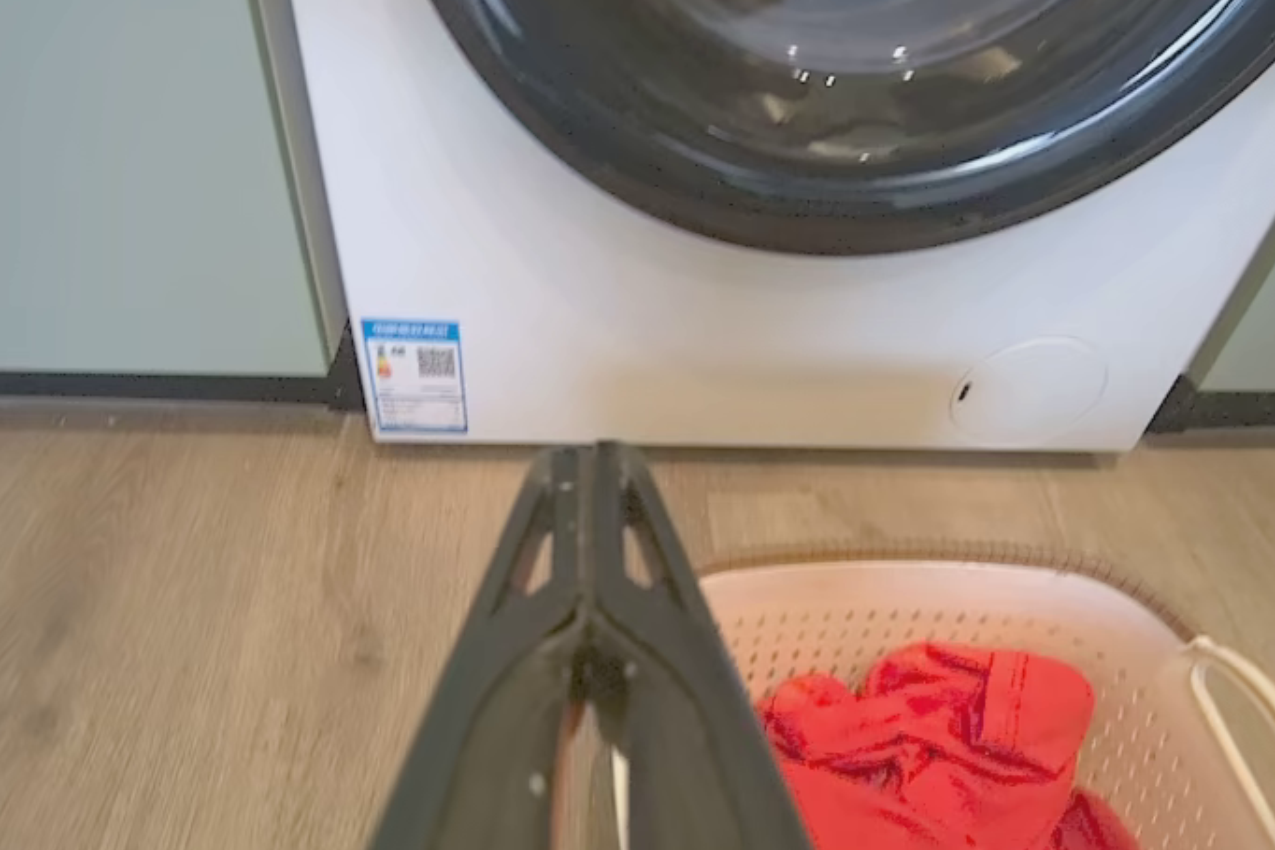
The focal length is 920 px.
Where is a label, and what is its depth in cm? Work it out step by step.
Location: (406, 348)
Edges: (370, 378), (464, 374)
Apparent span = sqrt((464 - 370)**2 + (378 - 374)**2) = 94 px
Physical span ~ 6.7 cm
Depth = focal length * physical span / apparent span = 920 * 6.7 / 94 = 65.6 cm
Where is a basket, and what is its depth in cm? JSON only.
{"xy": [814, 613], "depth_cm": 50.7}
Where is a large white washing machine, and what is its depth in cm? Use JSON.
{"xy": [838, 15], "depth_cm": 49.7}
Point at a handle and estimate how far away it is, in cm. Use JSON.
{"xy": [1212, 656], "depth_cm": 43.5}
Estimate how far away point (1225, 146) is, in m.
0.54
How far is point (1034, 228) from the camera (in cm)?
57.9
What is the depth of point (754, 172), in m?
0.52
